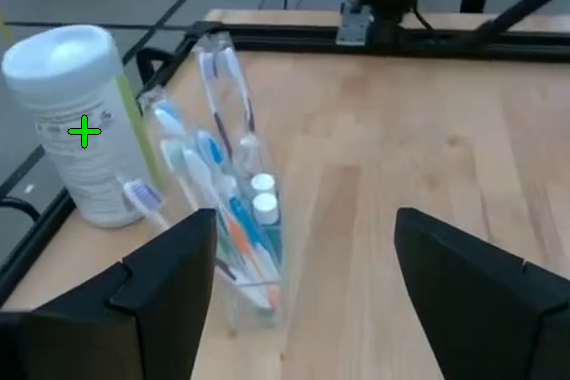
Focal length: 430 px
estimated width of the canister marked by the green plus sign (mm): 90
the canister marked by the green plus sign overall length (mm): 229
